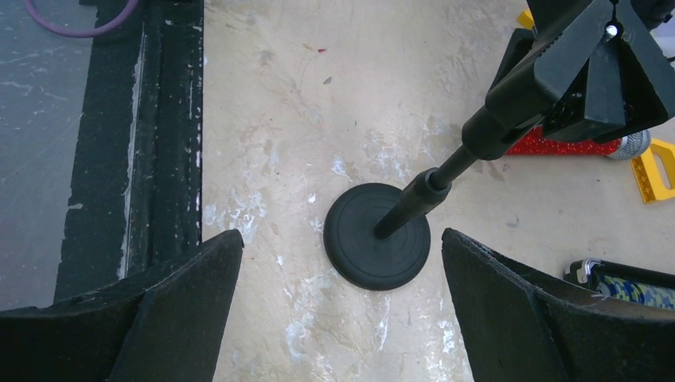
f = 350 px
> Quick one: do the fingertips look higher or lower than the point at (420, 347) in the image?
The fingertips are higher in the image.
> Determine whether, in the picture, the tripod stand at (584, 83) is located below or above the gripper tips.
In the picture, the tripod stand at (584, 83) is above the gripper tips.
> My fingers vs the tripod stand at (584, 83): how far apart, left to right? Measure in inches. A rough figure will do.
3 in to the right, roughly.
